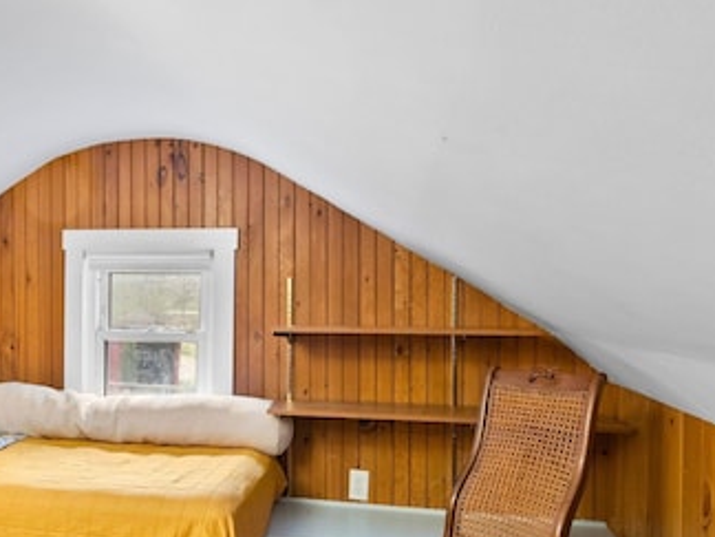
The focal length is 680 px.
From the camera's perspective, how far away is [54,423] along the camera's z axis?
9.82 ft

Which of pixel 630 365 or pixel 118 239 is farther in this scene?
pixel 118 239

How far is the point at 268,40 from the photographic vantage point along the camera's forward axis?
1.22 meters

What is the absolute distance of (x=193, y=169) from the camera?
3262mm

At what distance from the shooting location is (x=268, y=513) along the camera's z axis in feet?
8.46

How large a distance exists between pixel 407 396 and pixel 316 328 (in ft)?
1.82

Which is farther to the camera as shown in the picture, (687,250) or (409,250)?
(409,250)

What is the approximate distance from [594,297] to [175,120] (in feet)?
5.95

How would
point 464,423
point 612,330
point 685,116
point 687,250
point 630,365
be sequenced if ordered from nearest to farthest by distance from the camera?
point 685,116 < point 687,250 < point 612,330 < point 630,365 < point 464,423

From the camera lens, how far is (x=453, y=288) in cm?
315

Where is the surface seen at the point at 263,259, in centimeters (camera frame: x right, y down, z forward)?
(-46, -4, 322)

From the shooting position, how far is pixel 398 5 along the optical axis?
87cm

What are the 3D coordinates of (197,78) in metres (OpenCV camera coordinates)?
(-0.46, -0.53, 1.90)

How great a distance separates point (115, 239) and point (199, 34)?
2073mm

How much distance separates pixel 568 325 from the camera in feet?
7.88

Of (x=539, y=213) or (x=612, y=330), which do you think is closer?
(x=539, y=213)

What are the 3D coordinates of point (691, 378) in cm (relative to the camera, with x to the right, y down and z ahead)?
(83, 29, 194)

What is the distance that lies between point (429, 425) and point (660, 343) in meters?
1.46

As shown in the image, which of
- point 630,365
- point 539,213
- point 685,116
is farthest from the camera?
point 630,365

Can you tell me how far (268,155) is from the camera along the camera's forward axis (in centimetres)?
271

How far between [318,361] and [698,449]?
1.49 meters

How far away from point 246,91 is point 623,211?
3.08 feet

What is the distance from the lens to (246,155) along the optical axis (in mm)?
3195
